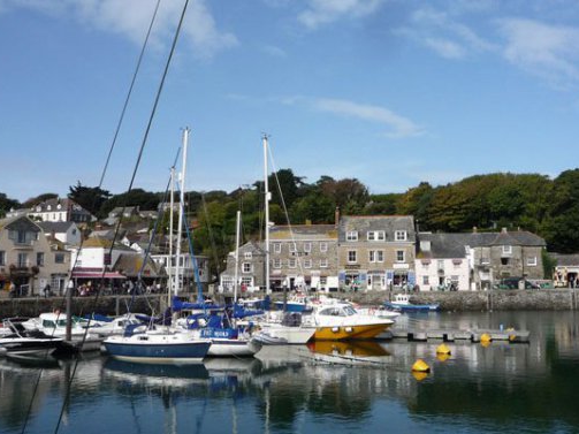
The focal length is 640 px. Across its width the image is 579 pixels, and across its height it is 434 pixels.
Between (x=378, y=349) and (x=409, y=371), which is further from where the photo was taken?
(x=378, y=349)

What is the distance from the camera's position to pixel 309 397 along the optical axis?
21824 mm

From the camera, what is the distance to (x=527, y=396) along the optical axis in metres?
21.1

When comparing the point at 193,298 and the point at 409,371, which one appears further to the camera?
the point at 193,298

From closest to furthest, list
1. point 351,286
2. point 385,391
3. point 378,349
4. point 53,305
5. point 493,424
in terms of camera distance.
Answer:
point 493,424 → point 385,391 → point 378,349 → point 53,305 → point 351,286

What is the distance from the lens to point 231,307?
36.6 meters

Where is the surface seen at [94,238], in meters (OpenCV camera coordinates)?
(-19.47, 2.20, 65.50)

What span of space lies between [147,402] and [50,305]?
2810 cm

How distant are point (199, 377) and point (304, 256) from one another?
41.8 meters

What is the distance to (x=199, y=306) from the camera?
33971 mm

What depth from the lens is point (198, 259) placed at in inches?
2896

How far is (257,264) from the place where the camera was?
66.7m

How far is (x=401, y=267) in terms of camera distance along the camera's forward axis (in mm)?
65644

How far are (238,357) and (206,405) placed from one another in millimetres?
8741

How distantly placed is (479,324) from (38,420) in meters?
33.5

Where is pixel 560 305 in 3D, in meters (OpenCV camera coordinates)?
(25.24, 8.28, 58.52)

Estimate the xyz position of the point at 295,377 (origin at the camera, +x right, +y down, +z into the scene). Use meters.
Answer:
(0.24, 6.38, 25.56)

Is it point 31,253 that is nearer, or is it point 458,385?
point 458,385

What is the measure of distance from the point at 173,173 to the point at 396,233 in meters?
32.1

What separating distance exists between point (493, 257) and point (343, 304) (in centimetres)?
3481

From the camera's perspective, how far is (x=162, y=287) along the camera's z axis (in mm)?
65058

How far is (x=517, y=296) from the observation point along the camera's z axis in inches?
2338

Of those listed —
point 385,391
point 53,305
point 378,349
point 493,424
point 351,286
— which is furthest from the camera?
point 351,286
